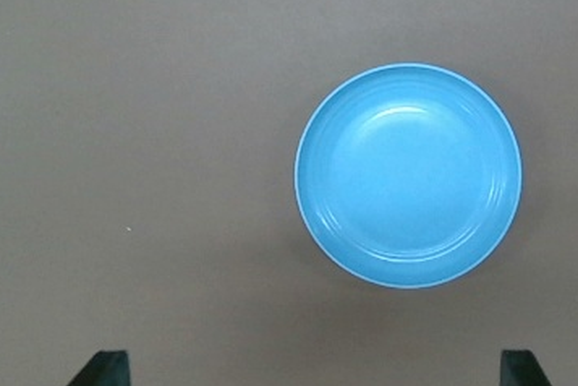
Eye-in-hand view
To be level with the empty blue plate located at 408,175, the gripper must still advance 15.8 inches.
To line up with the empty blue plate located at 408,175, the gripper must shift right.
